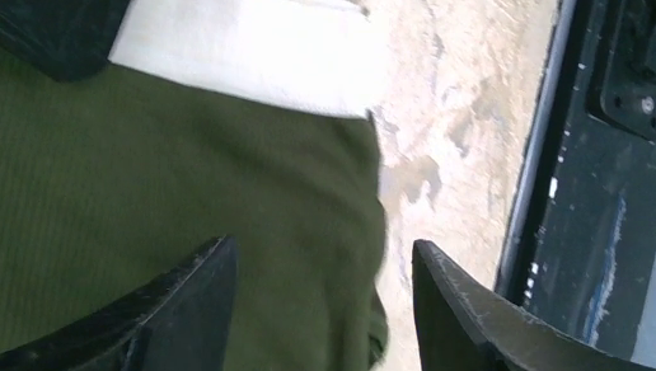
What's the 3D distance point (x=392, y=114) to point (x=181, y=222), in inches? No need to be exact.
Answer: 4 inches.
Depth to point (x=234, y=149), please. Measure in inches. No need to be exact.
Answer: 7 inches.
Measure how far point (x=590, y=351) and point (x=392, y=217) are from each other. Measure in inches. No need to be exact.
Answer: 6 inches.
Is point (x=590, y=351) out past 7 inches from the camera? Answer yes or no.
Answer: No.
